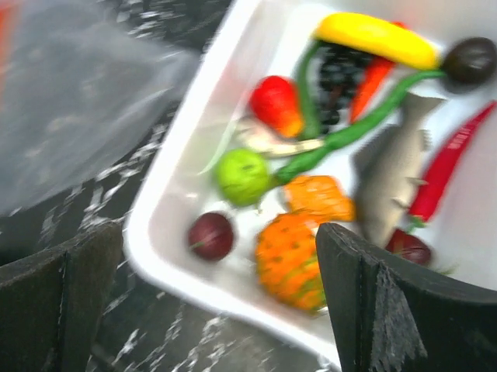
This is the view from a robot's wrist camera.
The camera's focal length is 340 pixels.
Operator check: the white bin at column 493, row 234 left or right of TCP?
I'm going with right.
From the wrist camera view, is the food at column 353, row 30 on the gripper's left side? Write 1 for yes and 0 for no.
0
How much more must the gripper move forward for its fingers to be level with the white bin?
7.1 cm from the fingertips.
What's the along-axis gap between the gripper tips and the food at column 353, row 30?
30.2 cm or so.
